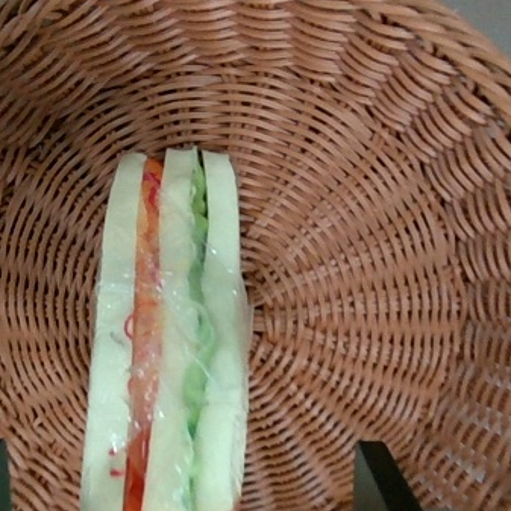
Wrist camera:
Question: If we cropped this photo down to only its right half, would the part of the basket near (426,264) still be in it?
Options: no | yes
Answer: yes

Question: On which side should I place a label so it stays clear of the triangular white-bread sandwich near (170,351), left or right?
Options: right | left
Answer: right

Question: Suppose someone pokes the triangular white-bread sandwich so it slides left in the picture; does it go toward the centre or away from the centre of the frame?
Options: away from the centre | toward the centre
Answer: away from the centre

